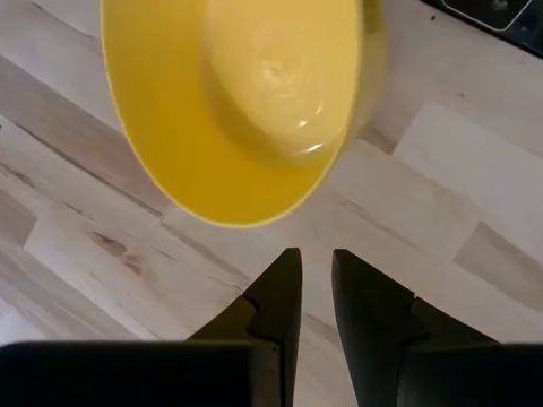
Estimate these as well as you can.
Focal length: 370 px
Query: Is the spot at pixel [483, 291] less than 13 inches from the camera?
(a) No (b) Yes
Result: (b) Yes
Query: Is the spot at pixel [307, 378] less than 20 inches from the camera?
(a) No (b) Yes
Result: (b) Yes
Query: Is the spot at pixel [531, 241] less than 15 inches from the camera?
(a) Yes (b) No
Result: (a) Yes
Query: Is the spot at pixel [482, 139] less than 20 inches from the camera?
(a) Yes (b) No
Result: (a) Yes
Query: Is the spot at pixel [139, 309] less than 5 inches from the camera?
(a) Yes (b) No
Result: (b) No
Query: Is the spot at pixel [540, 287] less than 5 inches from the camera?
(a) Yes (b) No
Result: (b) No
